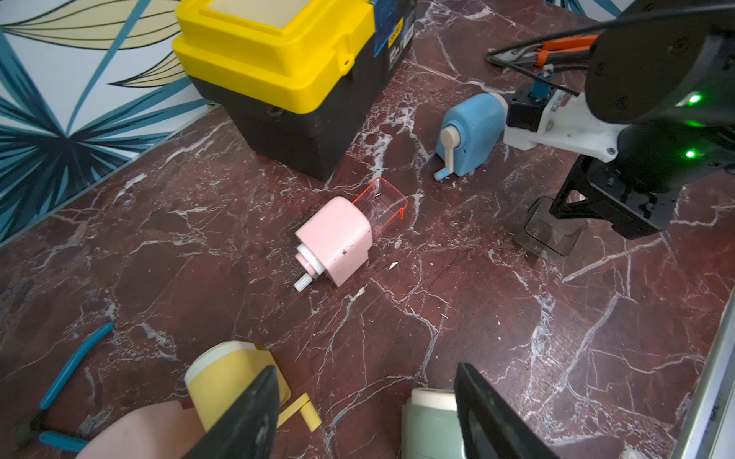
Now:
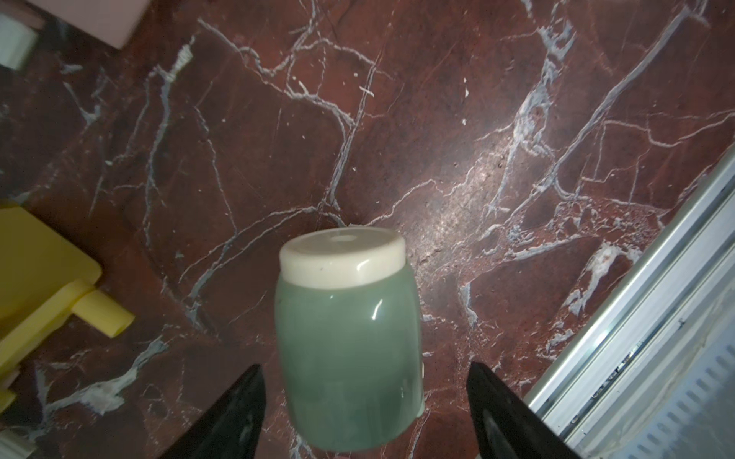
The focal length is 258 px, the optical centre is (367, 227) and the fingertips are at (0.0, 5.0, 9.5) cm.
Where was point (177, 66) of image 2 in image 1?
[357, 295]
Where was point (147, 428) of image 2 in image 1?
out of view
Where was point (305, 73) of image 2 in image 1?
[414, 304]
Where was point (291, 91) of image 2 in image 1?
[406, 312]
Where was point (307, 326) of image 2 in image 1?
[434, 430]
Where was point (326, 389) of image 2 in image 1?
out of view
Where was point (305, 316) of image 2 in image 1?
[433, 424]
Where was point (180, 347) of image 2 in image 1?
out of view
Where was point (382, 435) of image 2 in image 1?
out of view
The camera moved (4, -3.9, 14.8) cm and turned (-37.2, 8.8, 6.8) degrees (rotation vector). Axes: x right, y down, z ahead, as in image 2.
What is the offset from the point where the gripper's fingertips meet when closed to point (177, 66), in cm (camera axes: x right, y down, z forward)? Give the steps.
Match in image 1: (357, 295)
Lens distortion: small
Corrected for the turn = (357, 295) rotated by (37.2, -8.8, -6.8) degrees = (312, 124)
Parallax in x = 312 − 177 = 135 px
Pixels from centre = 312 − 367 = -55 px
Depth = (focal length × move right − pixels from centre × move ahead) / parallax = (258 × 4 − (-55) × 14.8) / 135 = (1032 − (-814)) / 135 = 1846 / 135 = 13.7 cm
Right of the camera ≈ -10.1 cm
Down from the camera ≈ -8.1 cm
From the fingertips = (right, down, depth) − fingertips = (-10.1, -8.1, 13.7) − (0.0, 5.0, 9.5) = (-10.1, -13.1, 4.2) cm
Between the fingers? no
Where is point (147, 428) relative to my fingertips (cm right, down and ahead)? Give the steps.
Match in image 1: out of view, so can't triangulate
Estimated depth ≈ 17.2 cm
Right of the camera ≈ -14.7 cm
Down from the camera ≈ 12.6 cm
From the fingertips = (right, down, depth) − fingertips = (-14.7, 12.6, 17.2) − (0.0, 5.0, 9.5) = (-14.7, 7.6, 7.7) cm
Between the fingers? no
